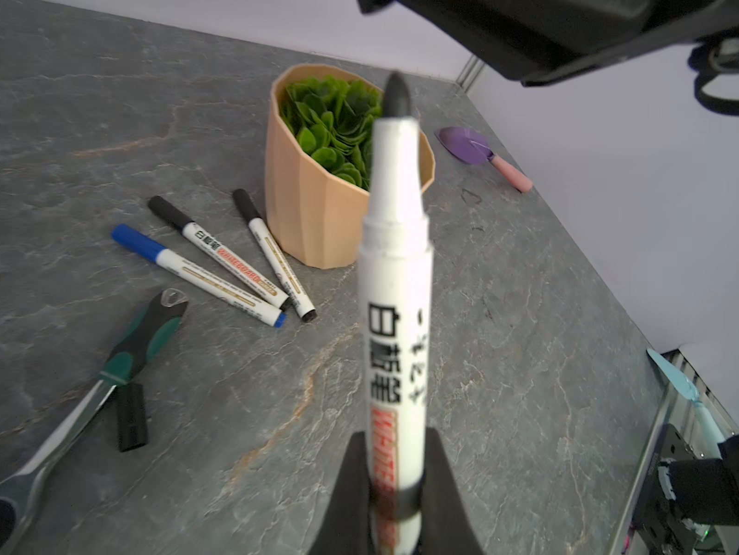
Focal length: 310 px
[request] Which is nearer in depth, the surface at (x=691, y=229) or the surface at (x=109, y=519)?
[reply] The surface at (x=109, y=519)
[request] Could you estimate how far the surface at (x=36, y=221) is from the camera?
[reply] 23.6 centimetres
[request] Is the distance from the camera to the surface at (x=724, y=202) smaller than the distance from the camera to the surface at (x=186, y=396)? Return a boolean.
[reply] False
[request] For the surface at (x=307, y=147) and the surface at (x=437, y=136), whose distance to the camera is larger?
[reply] The surface at (x=437, y=136)
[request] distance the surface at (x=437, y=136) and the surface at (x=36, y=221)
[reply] 51.9 centimetres
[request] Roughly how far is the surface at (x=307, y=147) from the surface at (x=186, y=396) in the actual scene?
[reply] 18.5 centimetres
